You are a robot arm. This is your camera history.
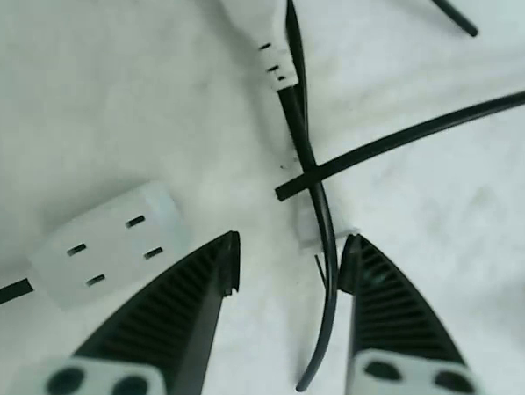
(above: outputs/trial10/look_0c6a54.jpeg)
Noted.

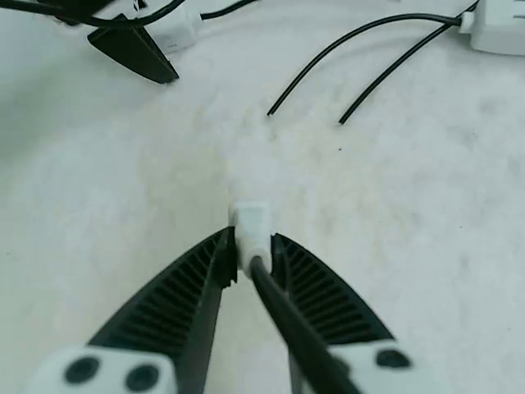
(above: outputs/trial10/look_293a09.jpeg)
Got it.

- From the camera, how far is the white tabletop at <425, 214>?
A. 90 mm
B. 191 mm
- B.
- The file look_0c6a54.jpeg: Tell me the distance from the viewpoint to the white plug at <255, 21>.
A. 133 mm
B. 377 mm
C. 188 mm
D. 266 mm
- A.
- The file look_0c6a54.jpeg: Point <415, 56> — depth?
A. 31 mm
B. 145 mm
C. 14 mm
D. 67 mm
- B.
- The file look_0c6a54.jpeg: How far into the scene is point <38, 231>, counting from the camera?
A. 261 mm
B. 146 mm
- B.
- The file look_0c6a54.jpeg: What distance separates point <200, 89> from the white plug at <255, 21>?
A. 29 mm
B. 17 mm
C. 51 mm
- A.
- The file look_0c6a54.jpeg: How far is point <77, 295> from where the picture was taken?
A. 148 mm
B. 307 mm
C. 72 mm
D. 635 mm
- A.
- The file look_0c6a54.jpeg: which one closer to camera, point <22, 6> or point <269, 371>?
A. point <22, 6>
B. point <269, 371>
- A.
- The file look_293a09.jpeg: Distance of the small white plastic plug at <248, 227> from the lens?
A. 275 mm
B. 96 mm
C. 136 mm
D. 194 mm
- C.
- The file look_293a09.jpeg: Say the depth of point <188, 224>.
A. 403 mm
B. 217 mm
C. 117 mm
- B.
